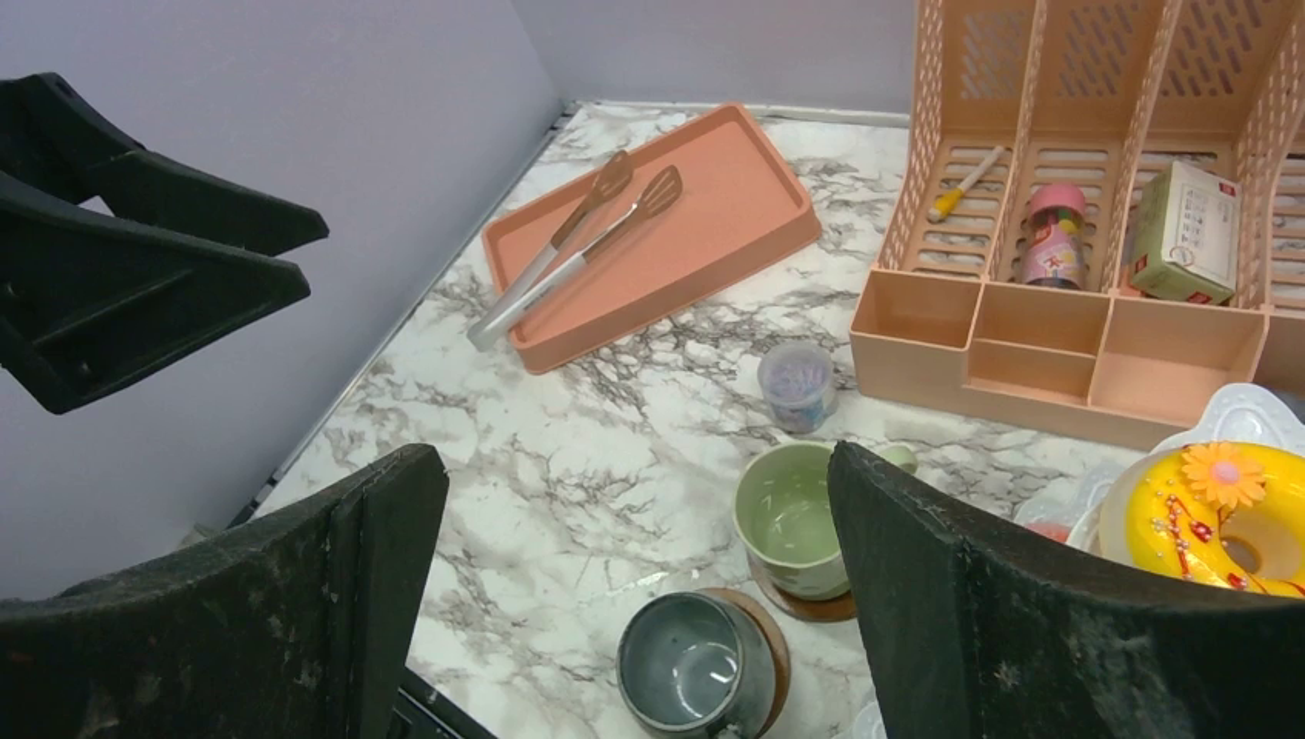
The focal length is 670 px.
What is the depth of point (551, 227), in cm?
79.7
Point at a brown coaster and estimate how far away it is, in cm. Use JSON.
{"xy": [780, 681], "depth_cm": 45.4}
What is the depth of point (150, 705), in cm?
6.4
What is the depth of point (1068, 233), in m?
0.530
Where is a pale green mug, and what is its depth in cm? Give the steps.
Location: (780, 493)
Edges: (778, 447), (797, 597)
Span in the image = sqrt((797 - 778)^2 + (597 - 447)^2) = 151 px
Physical span: about 10.0 cm
Depth = focal length * physical span / span in the image = 670 * 10.0 / 151 = 44.4 cm
